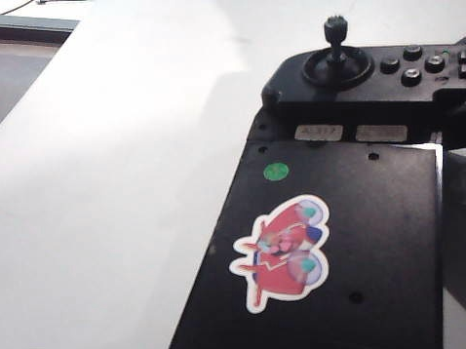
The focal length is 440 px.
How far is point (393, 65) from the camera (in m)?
0.19
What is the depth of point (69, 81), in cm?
26.8
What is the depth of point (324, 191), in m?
0.17
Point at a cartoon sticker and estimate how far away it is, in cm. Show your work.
Pixel: (283, 265)
Edges: (237, 274), (329, 233)
Size in pixels = √((329 − 237)² + (274 − 233)²) = 101 px
Actual size ≈ 3.6 cm
Distance from the camera = focal length × actual size / size in pixels = 440 × 3.6 / 101 = 15.7 cm
